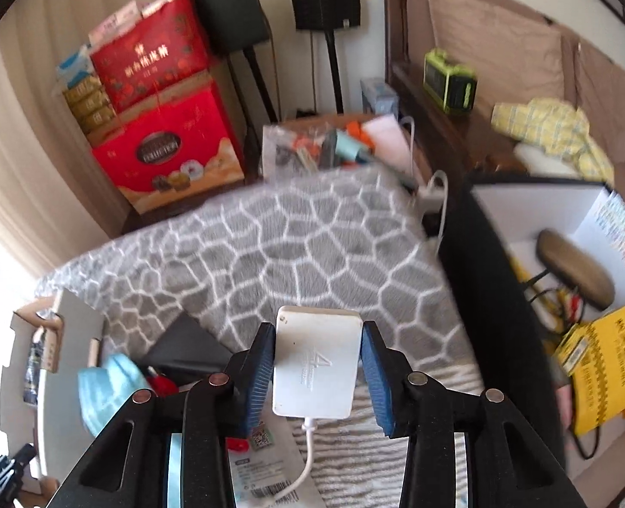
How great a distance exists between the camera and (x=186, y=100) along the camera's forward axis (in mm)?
423

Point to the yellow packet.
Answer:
[603,375]

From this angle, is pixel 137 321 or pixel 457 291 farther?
pixel 457 291

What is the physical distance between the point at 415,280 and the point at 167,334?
202mm

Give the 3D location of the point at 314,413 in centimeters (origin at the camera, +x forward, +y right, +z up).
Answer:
(11.1, 0.1, -7.7)

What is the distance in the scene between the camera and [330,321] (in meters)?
0.114

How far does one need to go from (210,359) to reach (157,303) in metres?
0.085

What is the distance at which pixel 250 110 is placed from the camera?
2.623ft

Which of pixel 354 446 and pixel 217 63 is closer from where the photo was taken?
pixel 354 446

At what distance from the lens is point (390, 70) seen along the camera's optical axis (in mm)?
713

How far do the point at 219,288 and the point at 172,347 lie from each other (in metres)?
0.063

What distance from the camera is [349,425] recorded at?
0.444 ft

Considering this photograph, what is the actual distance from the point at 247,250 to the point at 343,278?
8.9 cm

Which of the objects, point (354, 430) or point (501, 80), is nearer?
point (354, 430)

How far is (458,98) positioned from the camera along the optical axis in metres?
0.350

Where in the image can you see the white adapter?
(317, 362)

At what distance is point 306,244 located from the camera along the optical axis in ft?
0.729

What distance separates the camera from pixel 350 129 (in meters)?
0.603

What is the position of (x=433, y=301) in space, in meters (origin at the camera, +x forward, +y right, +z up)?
(0.174, 0.087, -0.034)
